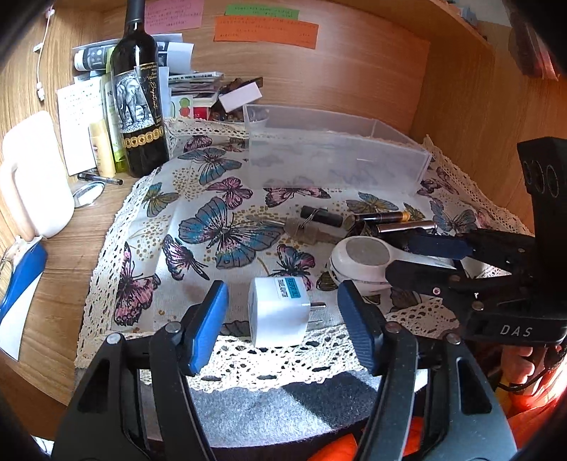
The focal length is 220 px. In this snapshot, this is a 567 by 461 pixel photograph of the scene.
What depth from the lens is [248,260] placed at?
0.170 meters

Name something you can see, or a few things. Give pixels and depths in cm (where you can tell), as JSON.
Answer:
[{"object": "desk", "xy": [63, 270]}, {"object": "wine bottle", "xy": [138, 106], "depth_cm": 19.8}, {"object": "white plug adapter", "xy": [276, 312], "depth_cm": 10.4}, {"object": "clear plastic box", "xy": [333, 156]}, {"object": "butterfly cloth", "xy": [198, 227], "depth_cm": 19.1}]

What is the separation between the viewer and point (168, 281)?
0.140m

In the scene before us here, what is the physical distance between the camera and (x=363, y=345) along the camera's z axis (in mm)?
74

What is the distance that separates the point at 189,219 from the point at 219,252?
0.053m

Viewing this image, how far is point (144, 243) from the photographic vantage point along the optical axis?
6.40 inches

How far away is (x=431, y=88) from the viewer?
37.5cm

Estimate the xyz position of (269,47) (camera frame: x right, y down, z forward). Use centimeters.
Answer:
(-2.8, -36.4, 32.3)

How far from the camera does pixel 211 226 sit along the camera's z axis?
0.637ft

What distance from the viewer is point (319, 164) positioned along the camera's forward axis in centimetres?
23.9

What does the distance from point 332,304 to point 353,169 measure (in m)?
0.173

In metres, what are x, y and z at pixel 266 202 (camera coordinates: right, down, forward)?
(-0.018, -0.028, 0.231)

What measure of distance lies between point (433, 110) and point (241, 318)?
60.5cm

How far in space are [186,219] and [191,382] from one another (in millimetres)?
145

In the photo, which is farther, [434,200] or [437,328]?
[434,200]

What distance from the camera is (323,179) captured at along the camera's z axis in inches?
10.09

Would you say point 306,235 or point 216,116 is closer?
point 306,235

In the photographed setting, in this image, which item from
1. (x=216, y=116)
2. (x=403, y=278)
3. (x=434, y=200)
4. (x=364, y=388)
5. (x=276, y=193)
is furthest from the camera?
(x=216, y=116)
